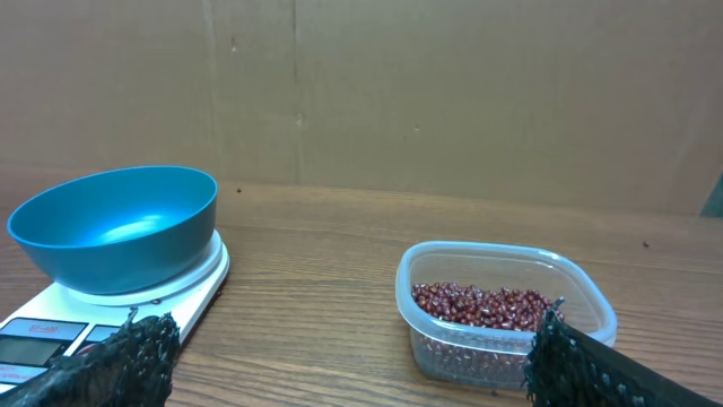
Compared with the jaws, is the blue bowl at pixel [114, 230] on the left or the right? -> left
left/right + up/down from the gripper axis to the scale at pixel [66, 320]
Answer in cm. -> left: 25.0 cm / down: 15.0 cm
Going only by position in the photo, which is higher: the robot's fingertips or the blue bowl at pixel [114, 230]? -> the blue bowl at pixel [114, 230]
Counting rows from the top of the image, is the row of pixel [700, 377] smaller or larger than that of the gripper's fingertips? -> larger
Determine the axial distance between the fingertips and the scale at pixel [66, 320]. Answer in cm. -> ~16.6 cm
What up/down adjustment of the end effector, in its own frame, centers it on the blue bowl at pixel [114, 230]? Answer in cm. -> down: 12.1 cm
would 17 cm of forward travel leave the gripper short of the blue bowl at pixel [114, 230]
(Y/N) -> Y
